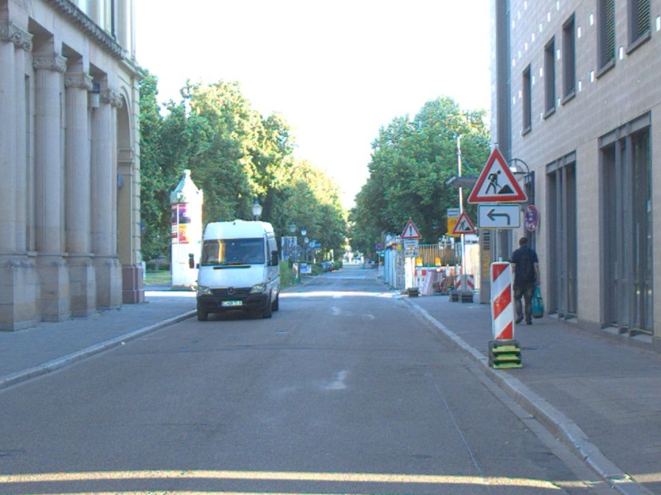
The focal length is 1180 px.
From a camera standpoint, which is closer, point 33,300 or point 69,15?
point 33,300

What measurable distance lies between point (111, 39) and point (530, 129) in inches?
455

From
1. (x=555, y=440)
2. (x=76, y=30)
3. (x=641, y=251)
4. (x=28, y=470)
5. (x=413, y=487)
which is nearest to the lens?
(x=413, y=487)

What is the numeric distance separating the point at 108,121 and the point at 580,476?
26.0 m

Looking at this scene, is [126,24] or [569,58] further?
[126,24]

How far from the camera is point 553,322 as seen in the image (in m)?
25.3

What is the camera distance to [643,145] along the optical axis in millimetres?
18872

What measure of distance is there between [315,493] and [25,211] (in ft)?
58.8

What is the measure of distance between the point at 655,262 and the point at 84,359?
911 centimetres

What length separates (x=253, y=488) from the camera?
795cm

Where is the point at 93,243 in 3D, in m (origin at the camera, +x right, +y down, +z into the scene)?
(-6.59, -0.10, 32.72)

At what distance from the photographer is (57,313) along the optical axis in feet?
88.2

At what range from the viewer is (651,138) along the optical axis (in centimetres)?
1736

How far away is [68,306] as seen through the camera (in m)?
27.6

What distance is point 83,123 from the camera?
30.0 metres

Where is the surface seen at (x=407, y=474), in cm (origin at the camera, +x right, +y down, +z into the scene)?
(55, 156, 848)

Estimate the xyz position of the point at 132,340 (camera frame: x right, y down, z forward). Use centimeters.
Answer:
(-397, 178, 2360)

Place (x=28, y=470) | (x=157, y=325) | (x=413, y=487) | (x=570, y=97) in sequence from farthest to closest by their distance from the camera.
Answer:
(x=157, y=325)
(x=570, y=97)
(x=28, y=470)
(x=413, y=487)

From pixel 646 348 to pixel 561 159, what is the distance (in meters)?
8.58

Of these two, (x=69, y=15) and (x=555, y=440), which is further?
(x=69, y=15)

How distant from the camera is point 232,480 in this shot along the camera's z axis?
8.24 meters

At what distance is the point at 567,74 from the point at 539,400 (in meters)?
13.8

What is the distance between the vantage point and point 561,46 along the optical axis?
82.0 ft
